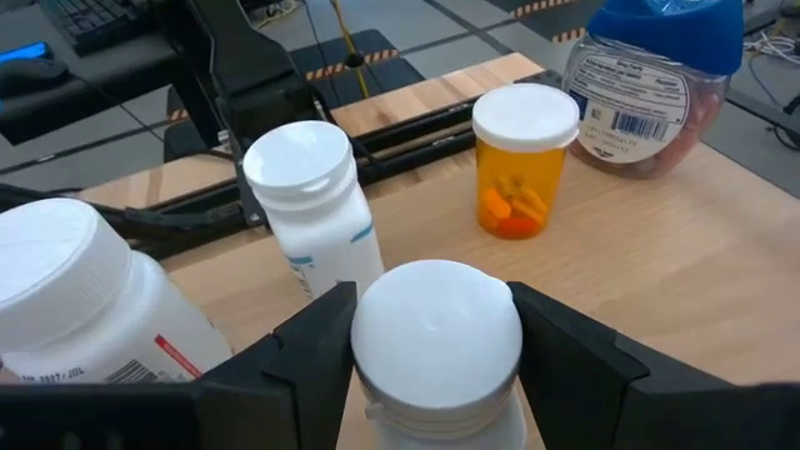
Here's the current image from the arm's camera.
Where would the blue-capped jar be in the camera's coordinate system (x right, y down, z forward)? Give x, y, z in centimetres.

(12.2, -6.8, 19.3)

